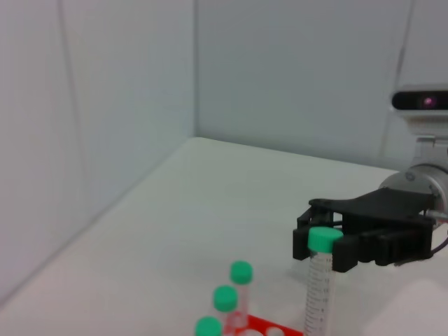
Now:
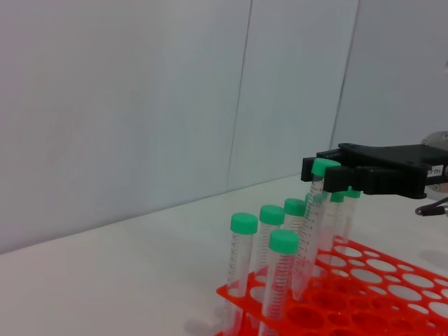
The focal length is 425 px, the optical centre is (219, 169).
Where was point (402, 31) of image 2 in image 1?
out of view
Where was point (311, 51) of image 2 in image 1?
[153, 19]
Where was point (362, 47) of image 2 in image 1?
out of view
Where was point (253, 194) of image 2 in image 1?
[124, 216]
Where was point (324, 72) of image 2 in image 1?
[174, 36]
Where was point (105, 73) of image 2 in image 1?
out of view
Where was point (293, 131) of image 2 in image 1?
[153, 117]
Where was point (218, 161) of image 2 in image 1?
[70, 198]
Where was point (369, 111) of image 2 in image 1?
[230, 69]
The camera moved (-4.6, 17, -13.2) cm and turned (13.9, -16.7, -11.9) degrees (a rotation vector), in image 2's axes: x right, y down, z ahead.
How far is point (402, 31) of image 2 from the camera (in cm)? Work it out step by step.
Match in image 1: out of view, so can't triangulate
Estimated depth ≈ 90.6 cm
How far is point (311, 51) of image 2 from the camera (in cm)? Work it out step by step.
Match in image 1: (153, 19)
Lens distortion: small
Without the rotation = (153, 19) rotated by (-13.9, 16.7, 11.9) degrees = (298, 130)
Disparity in y = 130 − 51 = 79 px
Pixels from centre = 130 − 169 = -39 px
Depth = (focal length × move down − pixels from centre × move ahead) ÷ disparity = (425 × 17 − (-39) × (-13.2)) ÷ 79 = (7225 − 514.8) ÷ 79 = 6710.2 ÷ 79 = 84.9 cm
